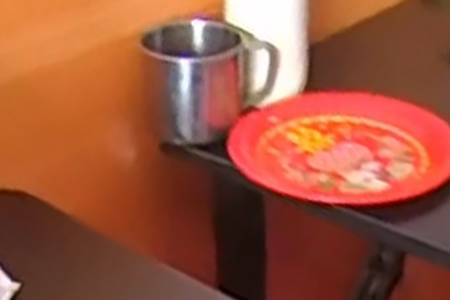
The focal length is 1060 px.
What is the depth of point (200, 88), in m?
0.818
